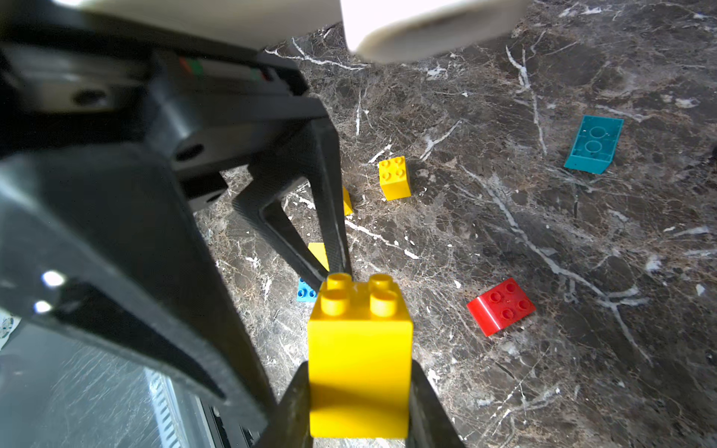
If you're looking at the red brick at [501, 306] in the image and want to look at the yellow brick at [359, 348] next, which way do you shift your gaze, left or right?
left
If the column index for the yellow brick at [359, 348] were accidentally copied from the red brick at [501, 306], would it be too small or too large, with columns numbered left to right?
too large
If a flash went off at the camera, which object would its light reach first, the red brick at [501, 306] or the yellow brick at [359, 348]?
the yellow brick
